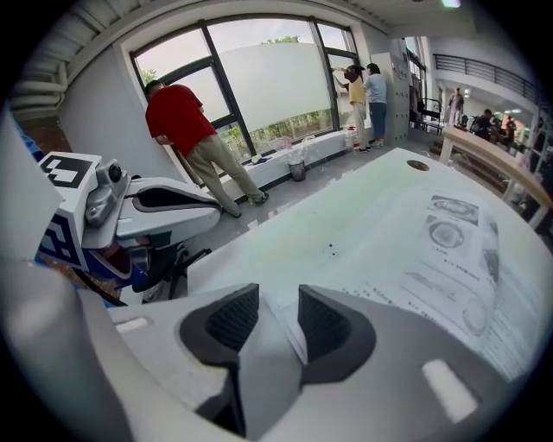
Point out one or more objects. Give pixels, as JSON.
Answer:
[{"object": "window", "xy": [258, 78]}]

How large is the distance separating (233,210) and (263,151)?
3.372ft

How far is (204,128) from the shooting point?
91.9 cm

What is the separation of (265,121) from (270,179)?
0.872 m

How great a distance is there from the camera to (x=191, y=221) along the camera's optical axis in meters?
0.124

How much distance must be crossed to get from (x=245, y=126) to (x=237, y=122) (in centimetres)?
12.8

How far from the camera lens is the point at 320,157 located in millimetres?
1879

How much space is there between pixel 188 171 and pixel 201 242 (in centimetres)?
99.2

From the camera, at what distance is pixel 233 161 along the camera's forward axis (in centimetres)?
123.3

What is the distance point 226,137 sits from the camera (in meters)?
1.525

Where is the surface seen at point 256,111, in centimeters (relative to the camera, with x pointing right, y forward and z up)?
(-30.9, 148.2, 151.8)

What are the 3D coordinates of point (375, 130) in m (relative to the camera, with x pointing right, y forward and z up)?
(1.825, 1.822, 1.705)

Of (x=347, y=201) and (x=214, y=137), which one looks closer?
(x=347, y=201)

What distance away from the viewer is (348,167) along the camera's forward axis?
1.761 metres

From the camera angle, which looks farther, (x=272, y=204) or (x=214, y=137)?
(x=272, y=204)

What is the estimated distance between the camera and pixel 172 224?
10.8 centimetres

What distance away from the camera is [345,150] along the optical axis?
6.657 feet

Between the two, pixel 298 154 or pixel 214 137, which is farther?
pixel 298 154
